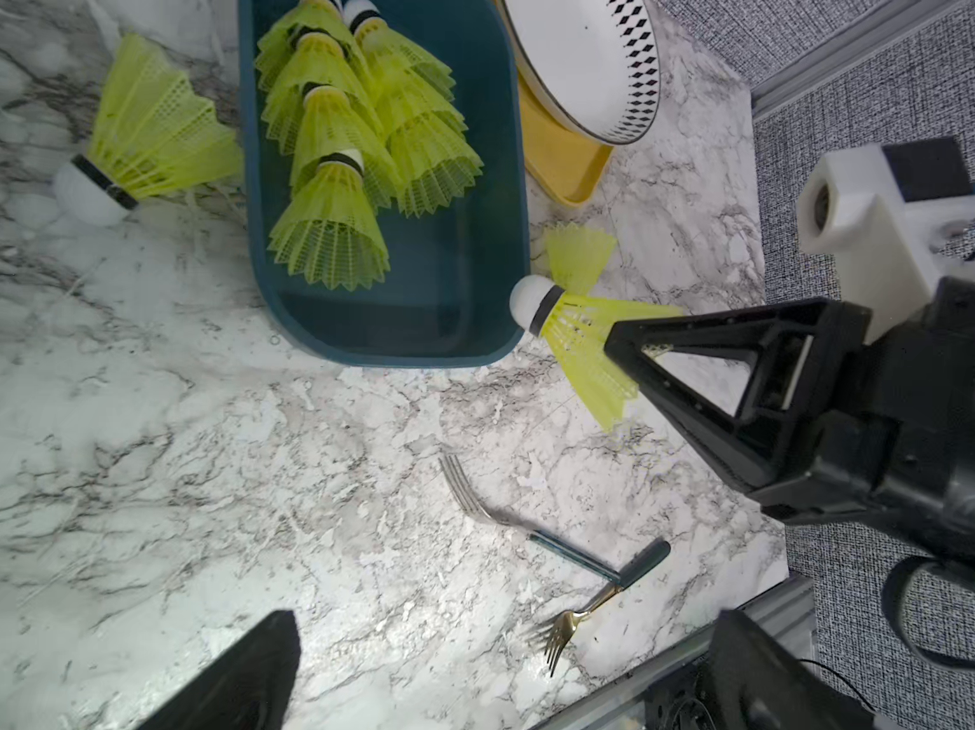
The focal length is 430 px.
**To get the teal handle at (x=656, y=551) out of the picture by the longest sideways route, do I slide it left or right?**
left

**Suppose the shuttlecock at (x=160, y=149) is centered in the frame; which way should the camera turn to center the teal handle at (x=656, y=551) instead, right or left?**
right

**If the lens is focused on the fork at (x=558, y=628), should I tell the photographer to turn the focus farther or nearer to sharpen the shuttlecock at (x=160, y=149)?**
nearer

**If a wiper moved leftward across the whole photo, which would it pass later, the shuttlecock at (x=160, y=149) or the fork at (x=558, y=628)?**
the shuttlecock

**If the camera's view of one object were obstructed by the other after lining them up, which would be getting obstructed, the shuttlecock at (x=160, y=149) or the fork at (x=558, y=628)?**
the fork

